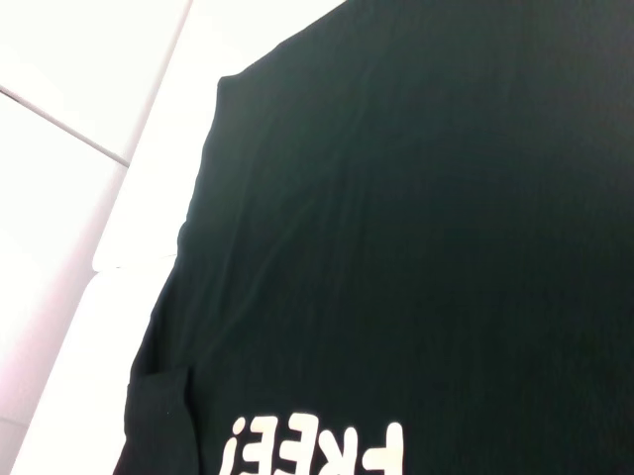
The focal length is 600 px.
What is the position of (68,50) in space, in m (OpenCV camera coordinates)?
(-0.356, -0.265, 0.849)

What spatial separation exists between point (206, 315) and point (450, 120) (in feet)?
0.93

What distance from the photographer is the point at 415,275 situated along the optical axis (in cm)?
41.3

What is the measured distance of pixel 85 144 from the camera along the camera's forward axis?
2.809ft

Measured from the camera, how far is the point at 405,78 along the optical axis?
52.1cm

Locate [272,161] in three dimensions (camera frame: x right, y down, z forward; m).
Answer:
(-0.051, -0.079, 0.611)

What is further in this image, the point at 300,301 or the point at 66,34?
the point at 66,34

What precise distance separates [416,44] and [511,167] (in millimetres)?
189

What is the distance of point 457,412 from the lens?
34.8 cm

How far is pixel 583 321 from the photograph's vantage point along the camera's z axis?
32.1cm

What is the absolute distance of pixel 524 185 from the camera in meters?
0.39

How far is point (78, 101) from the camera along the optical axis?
0.85 meters

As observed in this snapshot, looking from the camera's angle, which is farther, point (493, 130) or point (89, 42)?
point (89, 42)

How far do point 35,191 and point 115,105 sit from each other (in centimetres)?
17.9

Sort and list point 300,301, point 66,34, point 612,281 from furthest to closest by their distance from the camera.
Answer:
point 66,34
point 300,301
point 612,281

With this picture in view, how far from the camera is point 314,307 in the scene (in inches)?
18.51

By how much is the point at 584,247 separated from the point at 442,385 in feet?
0.38

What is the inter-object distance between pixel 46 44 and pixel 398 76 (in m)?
0.55

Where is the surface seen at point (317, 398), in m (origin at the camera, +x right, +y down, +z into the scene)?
(-0.004, 0.113, 0.427)

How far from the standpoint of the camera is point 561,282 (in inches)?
13.36

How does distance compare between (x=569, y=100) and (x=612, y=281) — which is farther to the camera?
(x=569, y=100)

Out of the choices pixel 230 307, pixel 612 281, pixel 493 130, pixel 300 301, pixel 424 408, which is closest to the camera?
pixel 612 281

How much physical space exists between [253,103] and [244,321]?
0.29m
